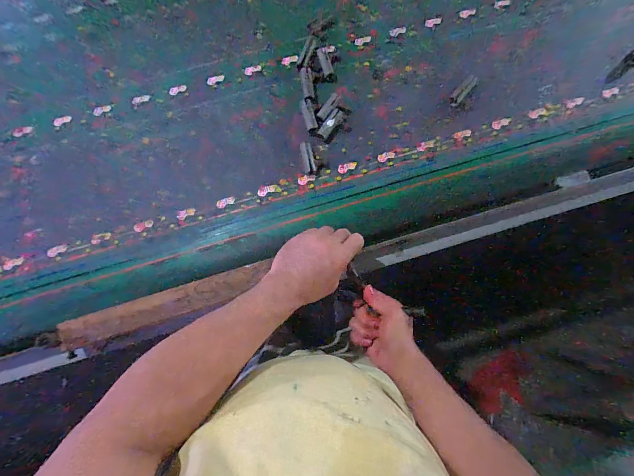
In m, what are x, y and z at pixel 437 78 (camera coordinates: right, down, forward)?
(0.235, -0.312, 0.577)

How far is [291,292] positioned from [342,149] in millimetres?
289

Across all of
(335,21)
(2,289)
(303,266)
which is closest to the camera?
(303,266)

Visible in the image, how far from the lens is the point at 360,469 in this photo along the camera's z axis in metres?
0.254

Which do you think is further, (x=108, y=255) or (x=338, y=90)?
(x=338, y=90)

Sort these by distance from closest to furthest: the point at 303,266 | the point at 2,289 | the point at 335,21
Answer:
the point at 303,266, the point at 2,289, the point at 335,21

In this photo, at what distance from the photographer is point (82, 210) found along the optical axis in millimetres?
535

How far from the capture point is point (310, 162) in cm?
54.2

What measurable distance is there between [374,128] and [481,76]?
234 millimetres

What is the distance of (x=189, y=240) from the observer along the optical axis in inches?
20.73

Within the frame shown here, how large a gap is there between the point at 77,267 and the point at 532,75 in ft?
3.016

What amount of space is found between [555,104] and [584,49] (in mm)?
163

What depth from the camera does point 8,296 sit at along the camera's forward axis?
0.502 metres

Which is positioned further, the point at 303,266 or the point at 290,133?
the point at 290,133

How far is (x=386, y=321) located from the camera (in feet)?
1.531

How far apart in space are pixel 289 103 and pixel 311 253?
1.040 feet

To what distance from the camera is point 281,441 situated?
10.77 inches

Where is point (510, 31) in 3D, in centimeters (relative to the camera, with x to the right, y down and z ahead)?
(39.4, -42.3, 60.4)

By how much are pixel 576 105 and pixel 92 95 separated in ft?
3.052

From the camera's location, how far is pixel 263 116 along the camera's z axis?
56.4 centimetres

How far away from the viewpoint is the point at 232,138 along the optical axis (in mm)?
554

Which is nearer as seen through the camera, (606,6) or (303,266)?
(303,266)

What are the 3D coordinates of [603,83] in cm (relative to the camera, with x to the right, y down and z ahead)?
(55.8, -30.2, 57.7)
